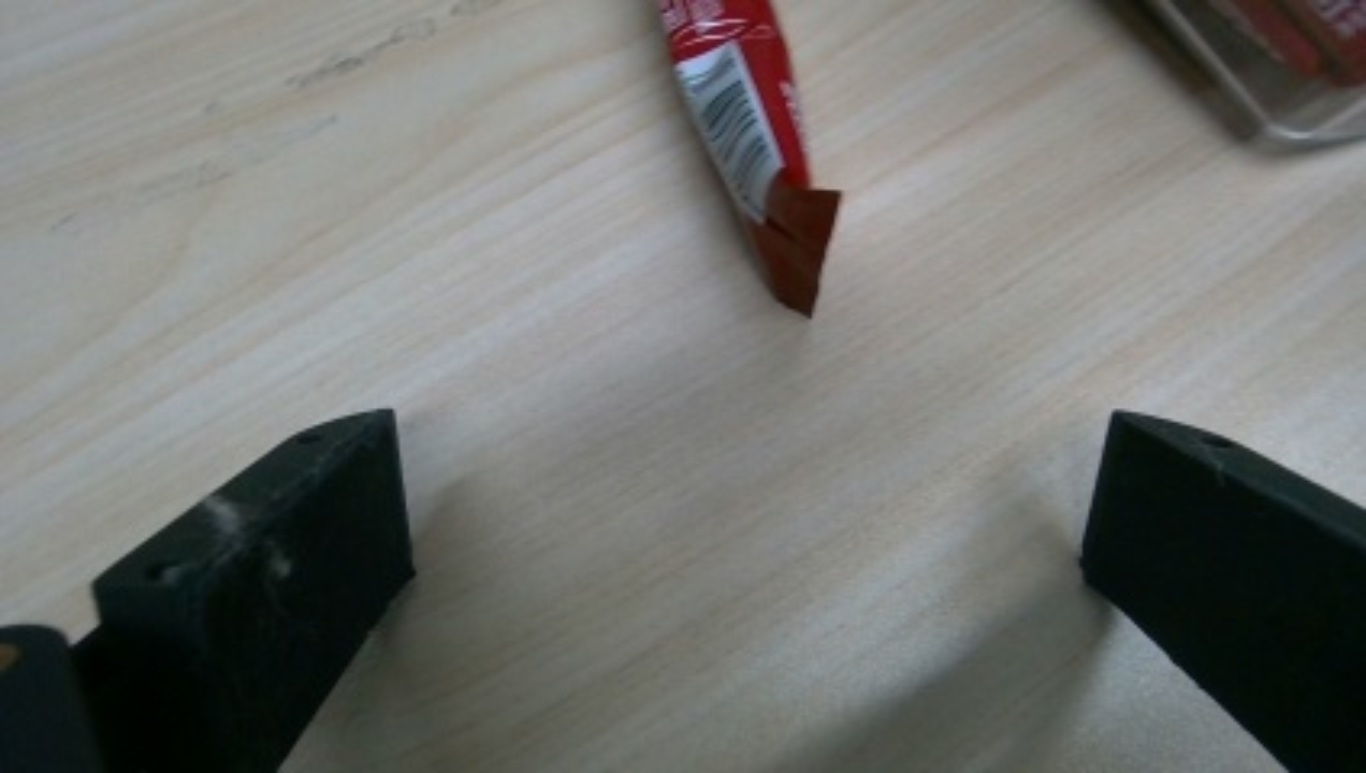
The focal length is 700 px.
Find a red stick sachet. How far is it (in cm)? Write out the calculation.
Position in the image: (726, 49)
Edge pixels: (715, 165), (800, 134)
Span in pixels = sqrt((800 - 715)^2 + (165 - 134)^2) = 90 px
Physical span ≈ 1.4 cm
Distance = focal length * physical span / span in pixels = 700 * 1.4 / 90 = 10.9 cm
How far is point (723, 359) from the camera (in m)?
0.11
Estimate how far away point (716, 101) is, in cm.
10.5
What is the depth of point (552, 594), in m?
0.10
